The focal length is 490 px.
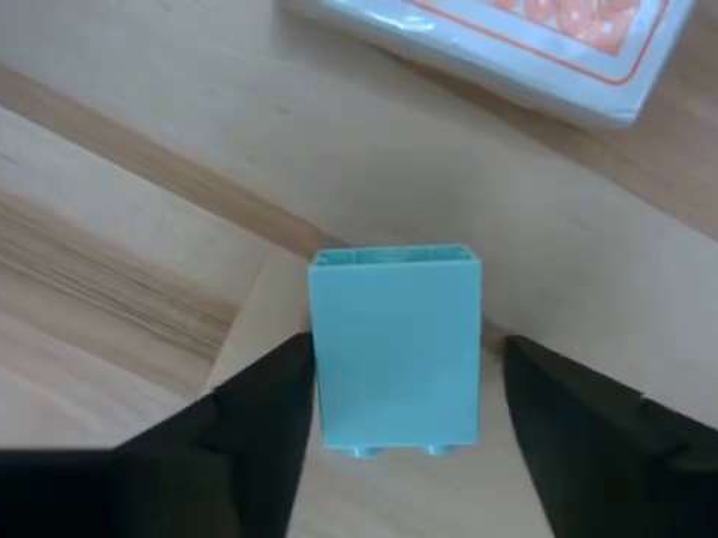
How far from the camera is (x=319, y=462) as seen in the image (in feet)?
0.37

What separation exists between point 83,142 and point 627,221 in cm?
10.9

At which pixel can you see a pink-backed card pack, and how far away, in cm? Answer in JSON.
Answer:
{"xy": [515, 47], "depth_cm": 7.4}

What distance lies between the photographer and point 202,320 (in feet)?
0.34

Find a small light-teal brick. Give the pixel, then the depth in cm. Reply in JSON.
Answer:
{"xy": [395, 347], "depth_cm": 8.9}

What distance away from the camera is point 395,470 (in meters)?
0.11

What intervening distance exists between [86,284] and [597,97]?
104 millimetres

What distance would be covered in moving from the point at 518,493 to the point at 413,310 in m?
0.06

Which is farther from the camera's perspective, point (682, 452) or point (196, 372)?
point (196, 372)

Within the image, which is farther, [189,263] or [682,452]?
[189,263]

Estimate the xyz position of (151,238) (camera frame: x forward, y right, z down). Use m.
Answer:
(0.100, -0.042, -0.006)

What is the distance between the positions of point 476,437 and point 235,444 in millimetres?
50

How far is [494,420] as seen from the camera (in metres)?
0.11

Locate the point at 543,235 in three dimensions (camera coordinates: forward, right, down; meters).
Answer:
(0.097, 0.037, -0.007)

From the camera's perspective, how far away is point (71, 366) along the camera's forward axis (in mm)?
108

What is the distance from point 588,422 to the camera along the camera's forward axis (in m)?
0.07

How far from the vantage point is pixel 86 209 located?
0.10 m

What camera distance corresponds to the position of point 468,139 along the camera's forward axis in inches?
3.65
